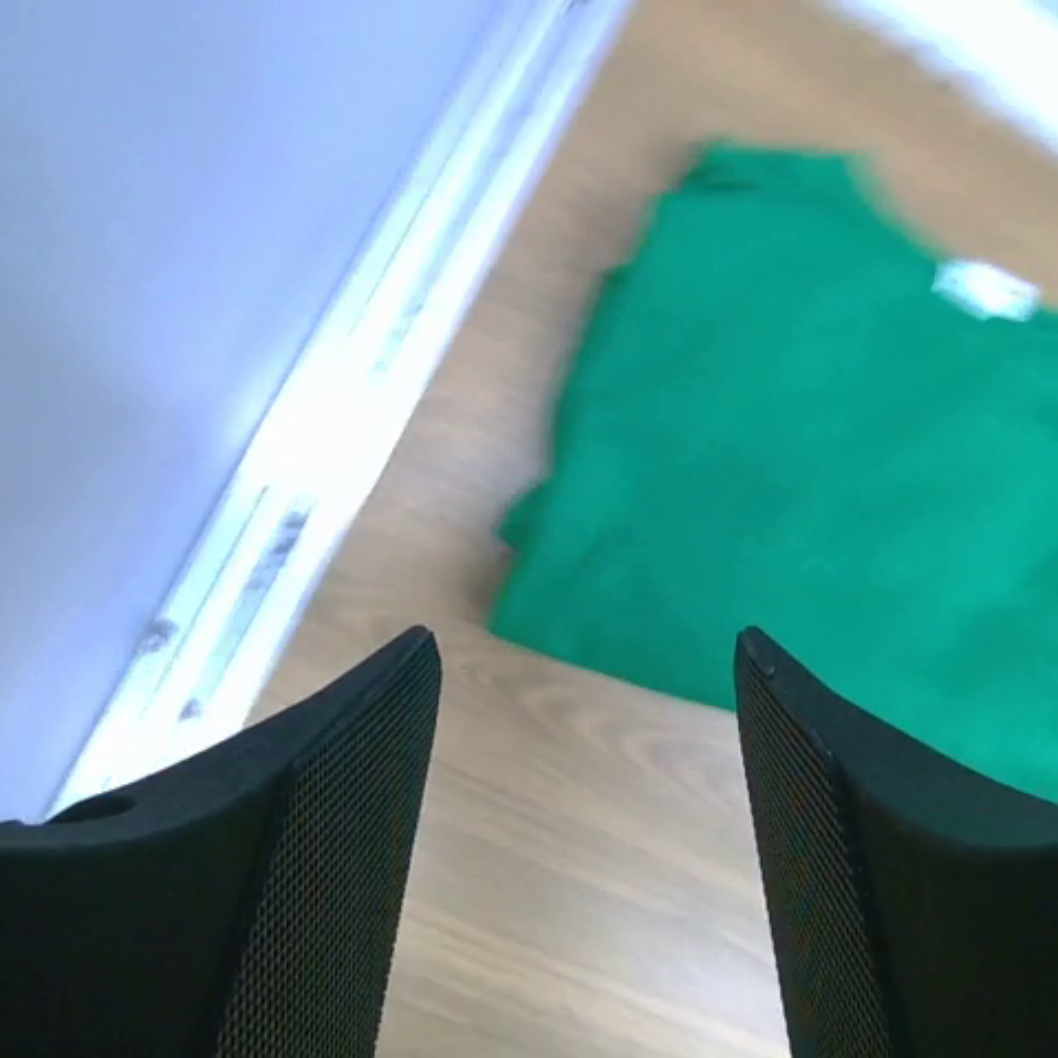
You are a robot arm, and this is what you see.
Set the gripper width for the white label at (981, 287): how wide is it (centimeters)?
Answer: 2.5cm
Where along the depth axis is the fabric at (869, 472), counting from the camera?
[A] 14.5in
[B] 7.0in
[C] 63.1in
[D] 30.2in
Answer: A
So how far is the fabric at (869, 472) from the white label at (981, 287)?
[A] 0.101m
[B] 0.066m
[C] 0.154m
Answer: A
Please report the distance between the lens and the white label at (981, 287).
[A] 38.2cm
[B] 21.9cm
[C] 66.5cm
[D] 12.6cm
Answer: A
